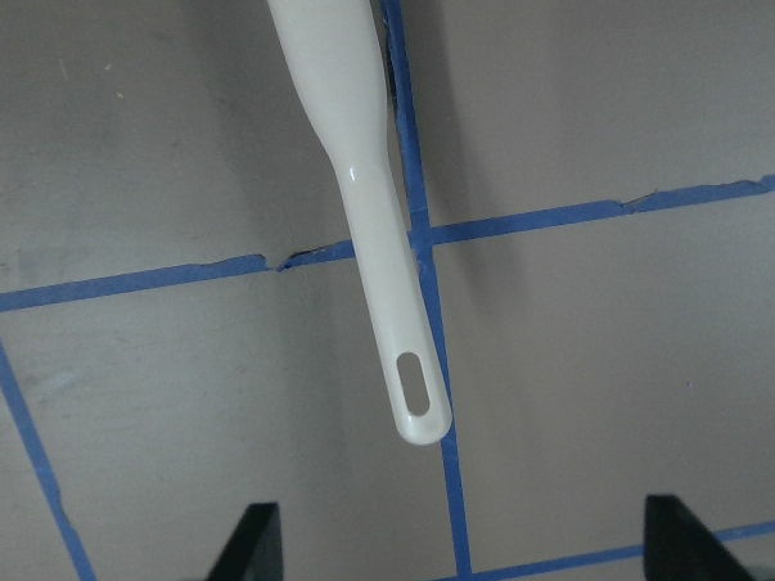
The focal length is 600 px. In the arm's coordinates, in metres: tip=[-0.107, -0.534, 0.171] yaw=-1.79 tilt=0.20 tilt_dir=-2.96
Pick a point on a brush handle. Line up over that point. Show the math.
Brush handle: at (386, 309)
Spot straight below the gripper: (426, 372)
Offset right in the picture: about -0.015 m
Offset up in the picture: about 0.027 m
Picture right, in the arm's axes = (cos(yaw), sin(yaw)) = (cos(-1.79), sin(-1.79)) = (-0.217, -0.976)
Picture up, in the arm's axes = (-sin(yaw), cos(yaw)) = (0.976, -0.217)
Move = offset right * picture right + offset up * picture up = -0.015 * (-0.217, -0.976) + 0.027 * (0.976, -0.217) = (0.030, 0.009) m
New position = tip + move = (-0.107, -0.534) + (0.030, 0.009) = (-0.077, -0.525) m
Length of the move = sqrt(0.030^2 + 0.009^2) = 0.031 m
Already lined up (within 0.02 m)? 0.031 >= 0.02, so no
